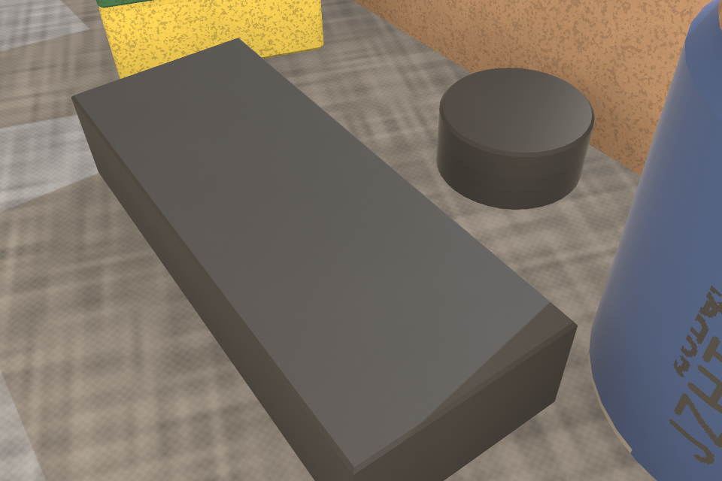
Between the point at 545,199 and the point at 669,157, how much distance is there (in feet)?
0.335

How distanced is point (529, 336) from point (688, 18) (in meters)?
0.113

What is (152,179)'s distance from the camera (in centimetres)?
20.0

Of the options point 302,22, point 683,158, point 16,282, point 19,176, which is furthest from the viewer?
point 302,22

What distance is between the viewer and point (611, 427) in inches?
6.76

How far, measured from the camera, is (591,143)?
0.258m

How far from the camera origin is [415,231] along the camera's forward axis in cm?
18.2

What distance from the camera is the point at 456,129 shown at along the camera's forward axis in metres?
0.228

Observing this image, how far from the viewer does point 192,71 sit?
23.9cm

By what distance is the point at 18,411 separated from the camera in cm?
18.6

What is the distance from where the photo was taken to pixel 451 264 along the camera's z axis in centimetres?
17.4

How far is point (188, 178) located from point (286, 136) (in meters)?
0.032

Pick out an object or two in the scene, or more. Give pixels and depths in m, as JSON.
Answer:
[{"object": "block", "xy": [324, 270], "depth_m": 0.173}]

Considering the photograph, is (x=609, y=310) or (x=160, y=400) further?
(x=160, y=400)

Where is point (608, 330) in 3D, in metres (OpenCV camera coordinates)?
(0.058, 0.021, 0.167)

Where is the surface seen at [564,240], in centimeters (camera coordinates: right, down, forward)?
(6.4, 0.0, 22.5)

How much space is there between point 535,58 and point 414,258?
0.401 ft

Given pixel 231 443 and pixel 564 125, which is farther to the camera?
pixel 564 125
